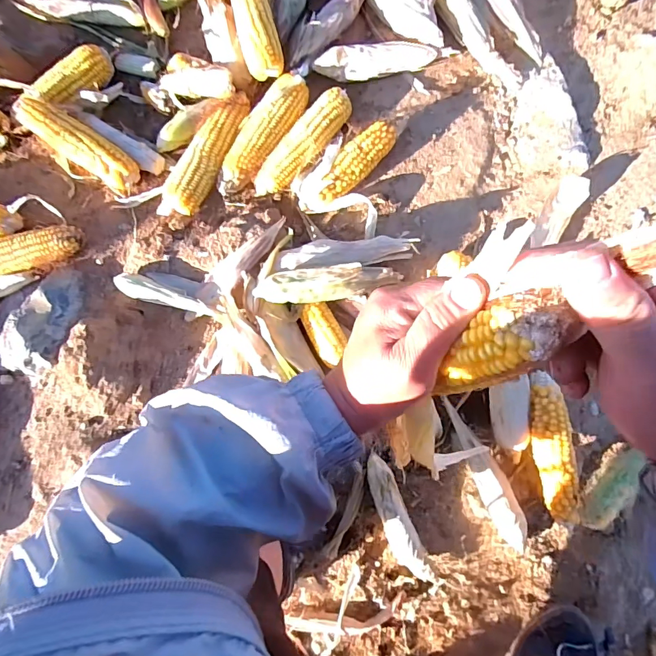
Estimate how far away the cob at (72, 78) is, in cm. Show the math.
Edges: (46, 101), (108, 53)
Actual size ~ 11.3 cm
Size in pixels = sqrt((108 - 46)**2 + (101 - 53)**2) = 78 px
Focal length ~ 430 px
Distance from the camera = focal length * actual size / size in pixels = 430 * 11.3 / 78 = 62.3 cm
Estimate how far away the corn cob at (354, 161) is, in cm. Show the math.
Edges: (392, 121), (321, 200)
Actual size ~ 14.6 cm
Size in pixels = sqrt((392 - 321)**2 + (200 - 121)**2) = 106 px
Distance from the camera = focal length * actual size / size in pixels = 430 * 14.6 / 106 = 59.2 cm
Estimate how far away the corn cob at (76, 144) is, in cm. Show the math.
Edges: (16, 100), (136, 184)
Actual size ~ 20.3 cm
Size in pixels = sqrt((136 - 16)**2 + (184 - 100)**2) = 146 px
Distance from the camera = focal length * actual size / size in pixels = 430 * 20.3 / 146 = 59.8 cm
